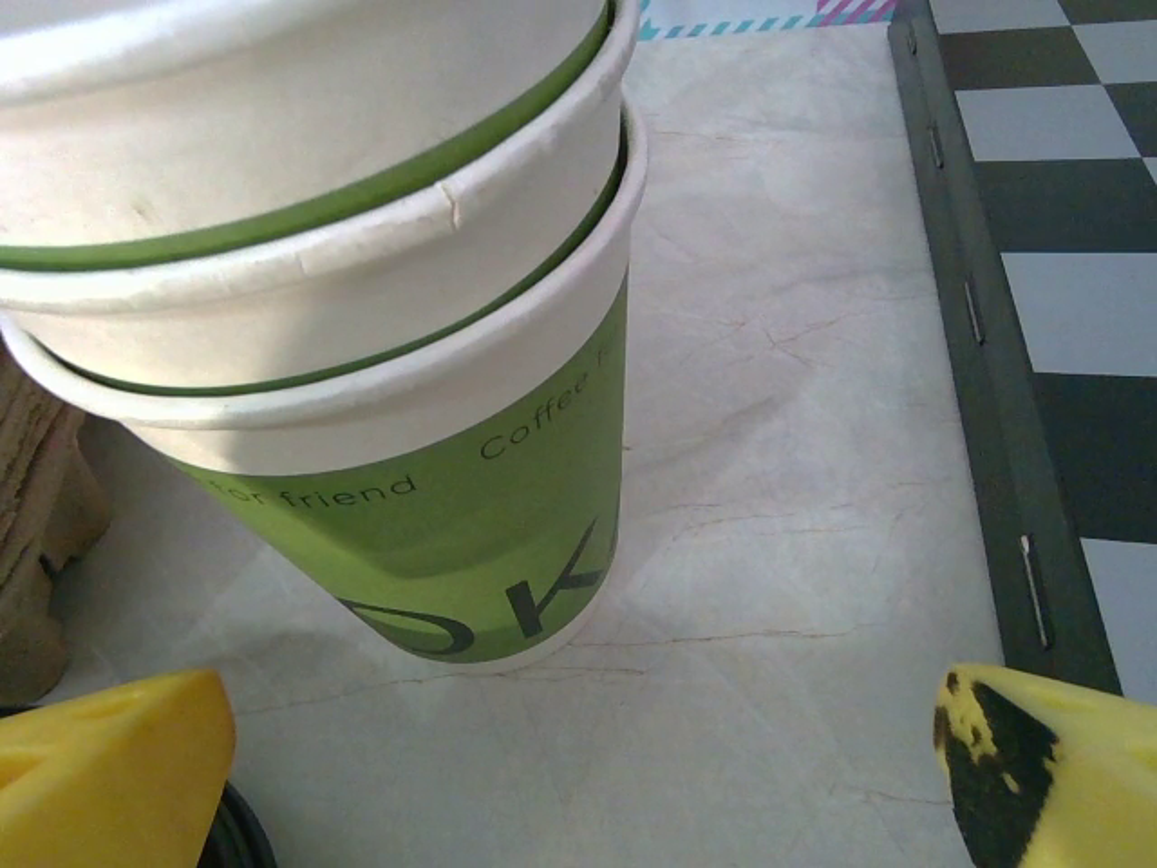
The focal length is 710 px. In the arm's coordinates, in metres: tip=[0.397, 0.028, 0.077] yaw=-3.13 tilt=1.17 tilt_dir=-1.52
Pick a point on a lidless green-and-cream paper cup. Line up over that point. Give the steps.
Lidless green-and-cream paper cup: pixel (440, 483)
Spot straight below the gripper: (616, 823)
Error right in the image ~ -0.016 m
Error up in the image ~ 0.021 m
Image right, in the arm's axes = (cos(yaw), sin(yaw)) = (cos(-3.13), sin(-3.13)) = (-1.000, -0.012)
Image up, in the arm's axes = (-sin(yaw), cos(yaw)) = (0.012, -1.000)
Move = error right * image right + error up * image up = -0.016 * (-1.000, -0.012) + 0.021 * (0.012, -1.000) = (0.016, -0.021) m
Goal = tip + move = (0.397, 0.028) + (0.016, -0.021) = (0.413, 0.007) m
Distance to move = sqrt(0.016**2 + (-0.021)**2) = 0.026 m
Lined up already (within 0.02 m)? 0.026 >= 0.02, so no
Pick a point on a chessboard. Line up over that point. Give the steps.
Chessboard: pixel (1025, 94)
Spot straight below the gripper: (616, 823)
Error right in the image ~ 0.136 m
Error up in the image ~ 0.181 m
Image right, in the arm's axes = (cos(yaw), sin(yaw)) = (cos(-3.13), sin(-3.13)) = (-1.000, -0.012)
Image up, in the arm's axes = (-sin(yaw), cos(yaw)) = (0.012, -1.000)
Move = error right * image right + error up * image up = 0.136 * (-1.000, -0.012) + 0.181 * (0.012, -1.000) = (-0.134, -0.183) m
Goal = tip + move = (0.397, 0.028) + (-0.134, -0.183) = (0.263, -0.155) m
Distance to move = sqrt((-0.134)**2 + (-0.183)**2) = 0.227 m
Lined up already (within 0.02 m)? 0.227 >= 0.02, so no
